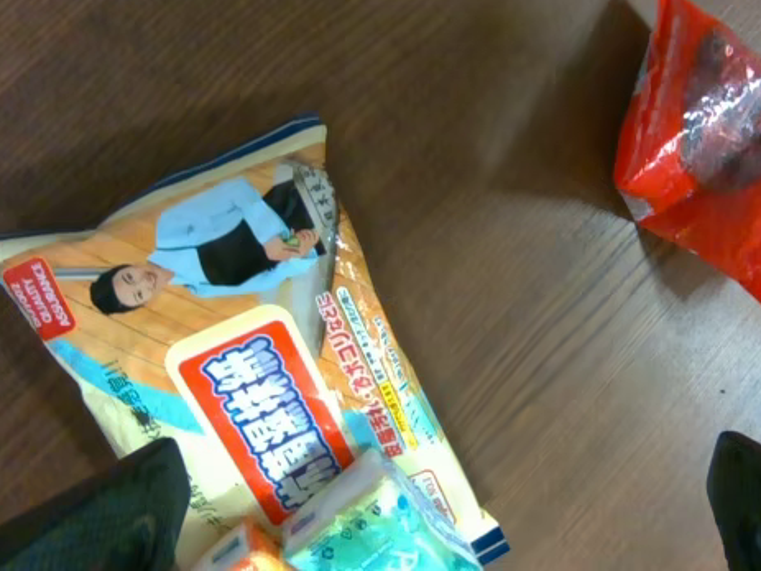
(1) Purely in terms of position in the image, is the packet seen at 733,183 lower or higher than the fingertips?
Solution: In the image, the packet seen at 733,183 appears higher than the fingertips.
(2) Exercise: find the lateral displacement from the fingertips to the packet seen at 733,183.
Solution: Roughly 14.3 cm to the right for the packet seen at 733,183.
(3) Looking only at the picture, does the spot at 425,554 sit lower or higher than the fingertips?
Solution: The spot at 425,554 is lower in the picture.
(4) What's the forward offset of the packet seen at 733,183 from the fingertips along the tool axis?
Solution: Approximately 19.1 cm.
